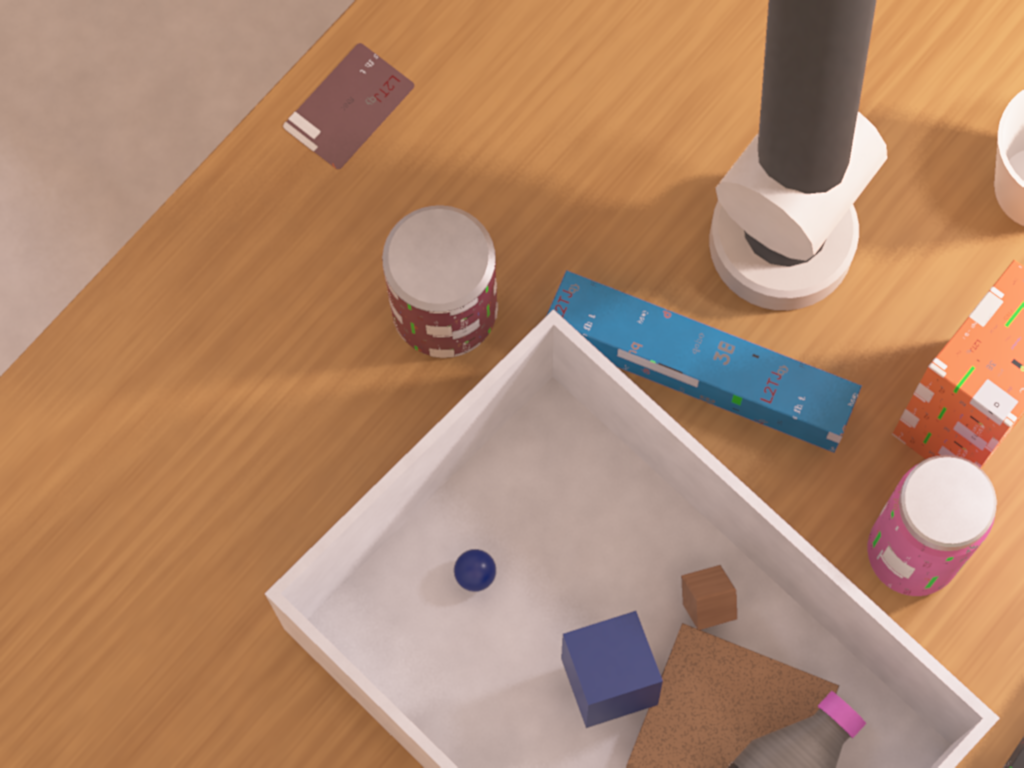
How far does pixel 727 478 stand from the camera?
149.5 cm

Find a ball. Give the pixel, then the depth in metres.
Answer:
(475, 570), 1.570 metres

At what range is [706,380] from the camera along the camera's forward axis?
1594 millimetres

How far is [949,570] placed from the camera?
1517mm

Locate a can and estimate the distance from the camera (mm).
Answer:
(441,280), 1546 mm

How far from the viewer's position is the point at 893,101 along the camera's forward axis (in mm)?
1698

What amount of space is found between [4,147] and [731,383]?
3.599ft

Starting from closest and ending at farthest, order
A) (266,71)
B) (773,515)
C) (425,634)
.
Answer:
1. (773,515)
2. (425,634)
3. (266,71)

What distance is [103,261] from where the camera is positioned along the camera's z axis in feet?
7.844

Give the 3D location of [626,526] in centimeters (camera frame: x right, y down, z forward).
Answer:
(7.8, 9.7, 160.7)

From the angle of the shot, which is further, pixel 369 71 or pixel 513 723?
pixel 369 71

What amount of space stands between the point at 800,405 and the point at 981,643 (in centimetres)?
20.0

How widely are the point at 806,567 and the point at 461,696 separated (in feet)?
0.820

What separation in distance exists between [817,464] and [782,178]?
9.15 inches

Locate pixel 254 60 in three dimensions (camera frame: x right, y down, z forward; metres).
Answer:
(-0.267, -0.336, 2.452)

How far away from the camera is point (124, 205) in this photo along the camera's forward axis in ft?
7.900

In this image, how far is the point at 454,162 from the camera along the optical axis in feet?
5.536

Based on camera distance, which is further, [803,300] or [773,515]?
[803,300]

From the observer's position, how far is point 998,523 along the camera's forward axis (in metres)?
1.608
